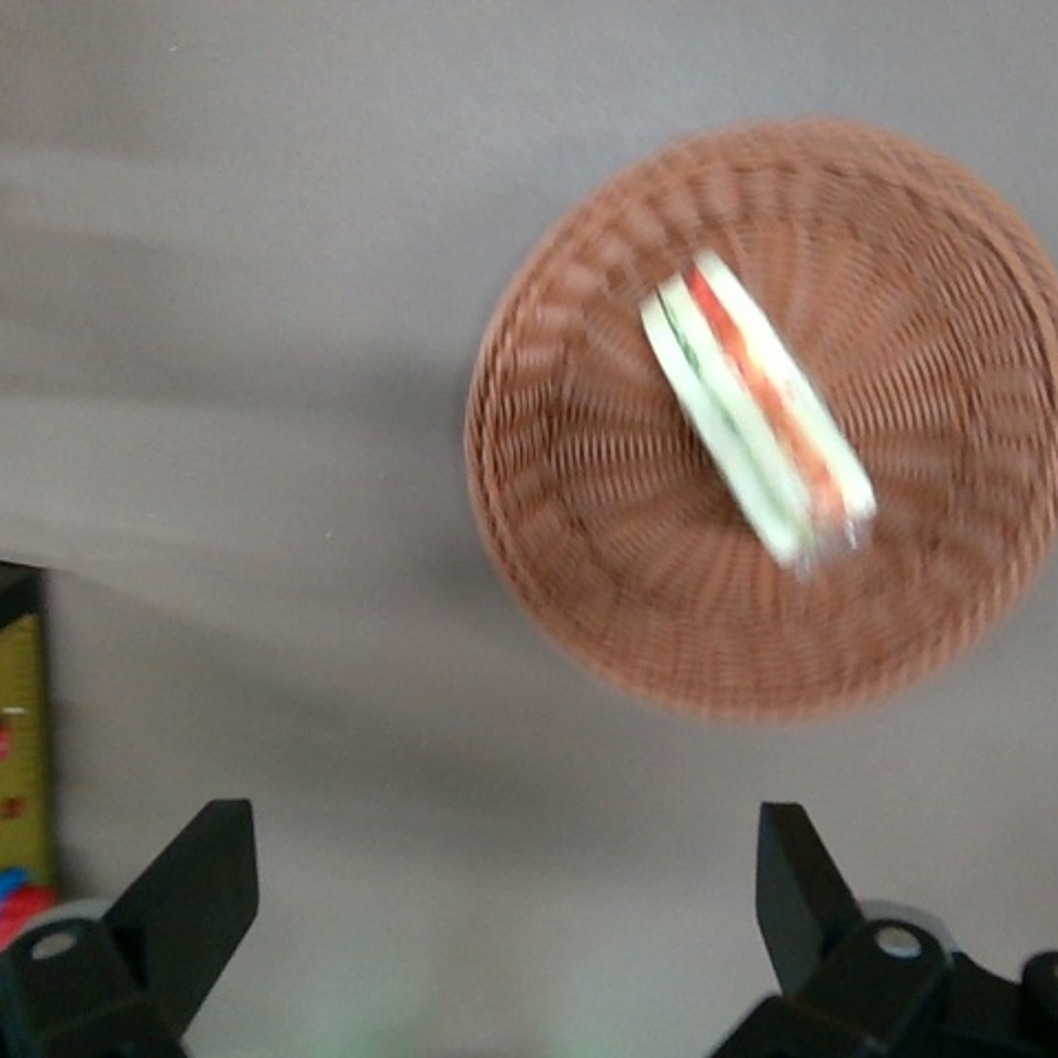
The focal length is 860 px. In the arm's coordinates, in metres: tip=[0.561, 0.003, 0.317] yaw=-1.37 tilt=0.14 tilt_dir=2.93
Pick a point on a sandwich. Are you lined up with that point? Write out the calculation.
Sandwich: pixel (757, 411)
Where the gripper would land: (583, 467)
Gap right in the image ≈ 0.078 m
Gap up in the image ≈ 0.043 m
Image right, in the arm's axes = (cos(yaw), sin(yaw)) = (cos(-1.37), sin(-1.37)) = (0.199, -0.980)
Image up, in the arm's axes = (-sin(yaw), cos(yaw)) = (0.980, 0.199)
Move = gap right × image right + gap up × image up = 0.078 × (0.199, -0.980) + 0.043 × (0.980, 0.199) = (0.058, -0.068) m
Target = tip + move = (0.561, 0.003) + (0.058, -0.068) = (0.619, -0.065) m
Distance to move = √(0.058² + (-0.068)²) = 0.089 m
Lined up (within 0.02 m)? 0.089 ≥ 0.02, so no
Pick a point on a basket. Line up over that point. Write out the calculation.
Basket: pixel (571, 552)
Where the gripper would land: (583, 467)
Gap right in the image ≈ -0.007 m
Gap up in the image ≈ -0.045 m
Image right, in the arm's axes = (cos(yaw), sin(yaw)) = (cos(-1.37), sin(-1.37)) = (0.199, -0.980)
Image up, in the arm's axes = (-sin(yaw), cos(yaw)) = (0.980, 0.199)
Move = gap right × image right + gap up × image up = -0.007 × (0.199, -0.980) + (-0.045) × (0.980, 0.199) = (-0.045, -0.002) m
Target = tip + move = (0.561, 0.003) + (-0.045, -0.002) = (0.516, 0.001) m
Distance to move = √((-0.045)² + (-0.002)²) = 0.045 m
Lined up already (within 0.02 m)? 0.045 ≥ 0.02, so no
